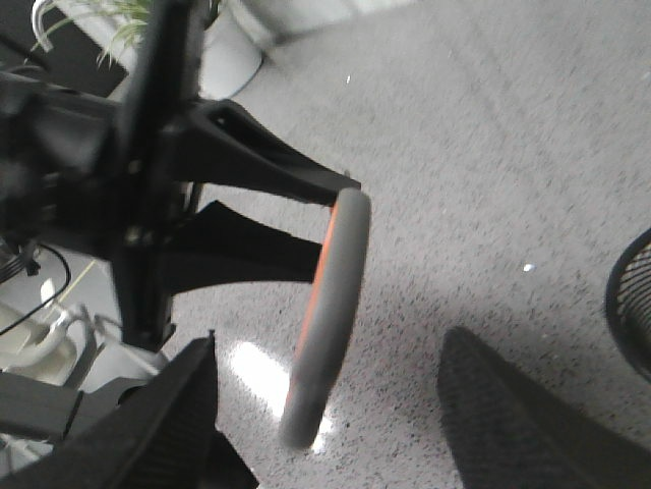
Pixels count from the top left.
range to the surface at (167, 76): 179 millimeters.
viewer distance to the surface at (634, 191): 340 millimeters.
closer one (the surface at (236, 291), the white plant pot located at (229, 51)): The surface at (236, 291).
the surface at (304, 159) range from camera: 207 millimeters.
the surface at (168, 164) compared to the surface at (624, 147), nearer: The surface at (168, 164).
depth to the surface at (635, 191): 340 millimeters.
distance from the surface at (634, 191) to the white plant pot located at (229, 51): 845 millimeters.
